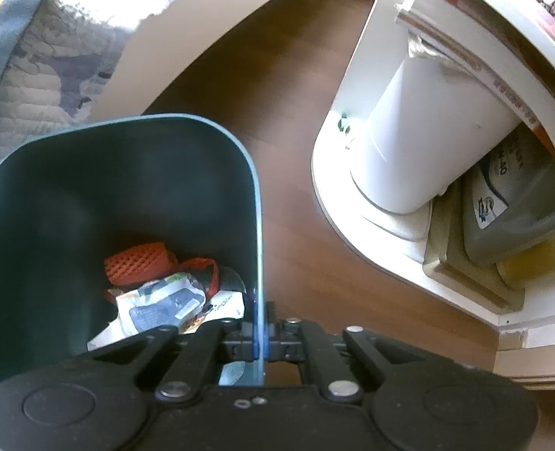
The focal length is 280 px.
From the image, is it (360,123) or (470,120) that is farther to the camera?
(360,123)

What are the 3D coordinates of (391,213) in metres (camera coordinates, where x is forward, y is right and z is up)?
(0.402, 0.171, 0.019)

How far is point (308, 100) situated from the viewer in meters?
0.472

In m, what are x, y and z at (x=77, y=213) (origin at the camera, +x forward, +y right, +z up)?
(0.169, -0.144, 0.010)

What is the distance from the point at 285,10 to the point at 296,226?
2.074 ft

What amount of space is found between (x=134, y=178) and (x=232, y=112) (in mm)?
312

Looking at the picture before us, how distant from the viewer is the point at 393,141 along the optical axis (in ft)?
1.006

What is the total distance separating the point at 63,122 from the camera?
0.149m

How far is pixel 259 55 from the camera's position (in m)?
0.501

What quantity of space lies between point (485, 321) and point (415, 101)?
15.43 inches

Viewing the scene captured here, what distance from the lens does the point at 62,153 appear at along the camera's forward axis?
124mm

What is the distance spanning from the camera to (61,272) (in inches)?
6.80

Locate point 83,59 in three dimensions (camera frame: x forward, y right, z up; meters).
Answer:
(0.133, -0.127, 0.114)

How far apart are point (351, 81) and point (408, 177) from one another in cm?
19.4

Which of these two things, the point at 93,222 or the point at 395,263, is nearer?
the point at 93,222

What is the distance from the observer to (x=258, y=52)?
1.660ft

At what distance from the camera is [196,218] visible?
0.201 m

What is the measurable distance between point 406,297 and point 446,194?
0.175 metres

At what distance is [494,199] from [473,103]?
0.540ft

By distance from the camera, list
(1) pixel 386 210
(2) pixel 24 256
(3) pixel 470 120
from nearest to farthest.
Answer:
(2) pixel 24 256 < (3) pixel 470 120 < (1) pixel 386 210

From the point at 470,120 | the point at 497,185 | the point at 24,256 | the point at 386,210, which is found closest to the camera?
the point at 24,256

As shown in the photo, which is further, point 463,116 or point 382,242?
point 382,242

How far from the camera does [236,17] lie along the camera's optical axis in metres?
0.343
